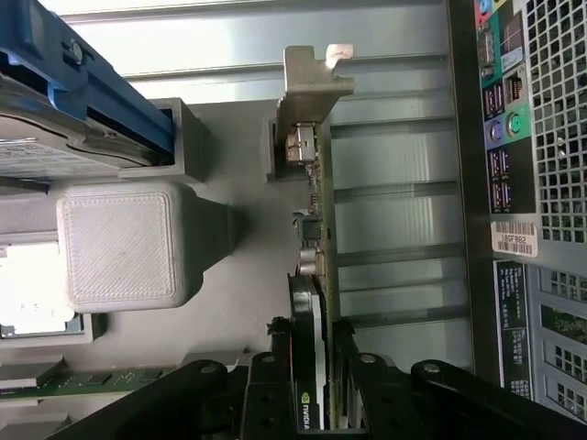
(1) Along the viewing direction, how far away is point 534,310? Round it. Say it as you would aloud.
Solution: Twenty-one centimetres.
(2) What's the distance from my viewpoint to point 371,170? Round it. Say it as you would aloud.
Solution: Twenty-two centimetres.
(3) I'm wondering how far point 183,202 is from the gpu at 311,294. Round it. Say it as you would aloud.
Solution: Eight centimetres.
